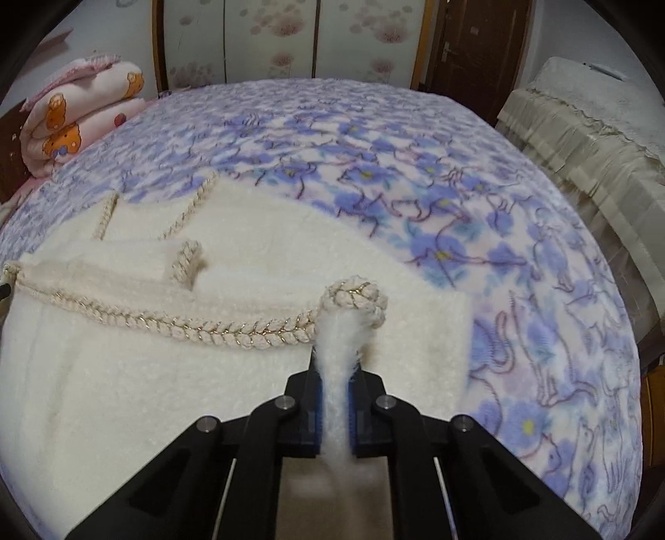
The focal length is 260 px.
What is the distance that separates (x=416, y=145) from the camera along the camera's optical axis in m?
0.373

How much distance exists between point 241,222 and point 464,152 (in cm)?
41.7

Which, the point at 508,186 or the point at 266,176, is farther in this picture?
the point at 508,186

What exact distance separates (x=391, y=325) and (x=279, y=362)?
0.075 metres

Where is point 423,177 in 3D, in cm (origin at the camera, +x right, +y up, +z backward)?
(12.2, 14.7, -30.8)

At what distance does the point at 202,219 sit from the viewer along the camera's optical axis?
8.44 inches

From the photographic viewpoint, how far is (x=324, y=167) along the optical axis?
288 millimetres

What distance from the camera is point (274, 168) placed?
280 mm

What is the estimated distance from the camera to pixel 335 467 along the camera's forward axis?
99 mm

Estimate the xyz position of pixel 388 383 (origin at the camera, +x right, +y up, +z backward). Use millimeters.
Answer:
(32, -56, -137)

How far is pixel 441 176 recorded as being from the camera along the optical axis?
12.46 inches

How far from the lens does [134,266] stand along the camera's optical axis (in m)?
0.178

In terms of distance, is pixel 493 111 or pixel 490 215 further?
pixel 493 111

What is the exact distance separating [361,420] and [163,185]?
364 mm

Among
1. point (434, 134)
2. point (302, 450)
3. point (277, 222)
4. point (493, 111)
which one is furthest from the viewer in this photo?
point (493, 111)

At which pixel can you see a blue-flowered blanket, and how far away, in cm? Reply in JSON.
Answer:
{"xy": [415, 175], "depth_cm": 30.9}

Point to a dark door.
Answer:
(474, 42)

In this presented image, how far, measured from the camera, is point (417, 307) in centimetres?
17.2

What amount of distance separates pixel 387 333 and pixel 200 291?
0.135m
